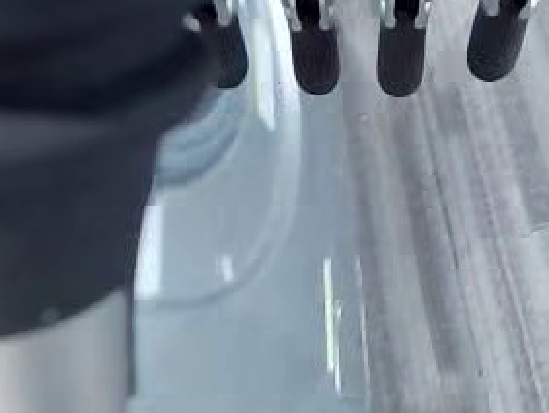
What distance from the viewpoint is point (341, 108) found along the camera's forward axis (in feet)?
2.161

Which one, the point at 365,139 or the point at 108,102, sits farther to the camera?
the point at 365,139

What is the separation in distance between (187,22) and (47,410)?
0.252ft

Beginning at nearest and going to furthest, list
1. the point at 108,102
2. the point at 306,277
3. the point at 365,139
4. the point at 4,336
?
the point at 108,102 → the point at 4,336 → the point at 306,277 → the point at 365,139

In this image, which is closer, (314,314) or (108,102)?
(108,102)

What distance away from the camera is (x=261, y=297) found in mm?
407

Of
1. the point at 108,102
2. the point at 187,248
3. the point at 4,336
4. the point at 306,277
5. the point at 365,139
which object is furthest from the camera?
the point at 365,139

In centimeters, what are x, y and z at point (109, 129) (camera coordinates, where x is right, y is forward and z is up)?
(-1.7, 6.9, 0.8)

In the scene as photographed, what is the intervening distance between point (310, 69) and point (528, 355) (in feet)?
1.408

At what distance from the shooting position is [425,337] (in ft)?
1.802

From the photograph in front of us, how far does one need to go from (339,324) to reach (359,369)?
57 mm

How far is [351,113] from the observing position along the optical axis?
2.138 feet

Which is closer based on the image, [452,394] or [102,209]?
[102,209]

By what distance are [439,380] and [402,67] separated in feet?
1.378

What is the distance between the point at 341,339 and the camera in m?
0.533

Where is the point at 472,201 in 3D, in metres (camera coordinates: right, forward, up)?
(0.191, 0.568, 0.005)

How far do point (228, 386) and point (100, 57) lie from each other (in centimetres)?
31.9

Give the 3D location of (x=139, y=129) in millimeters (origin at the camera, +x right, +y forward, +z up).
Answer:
(-15, 73, 9)

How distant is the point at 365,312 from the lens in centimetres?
57.9

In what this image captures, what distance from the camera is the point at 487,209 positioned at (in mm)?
559

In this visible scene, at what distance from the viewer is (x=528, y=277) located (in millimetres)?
525

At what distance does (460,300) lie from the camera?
54.5cm

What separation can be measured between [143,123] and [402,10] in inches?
4.41
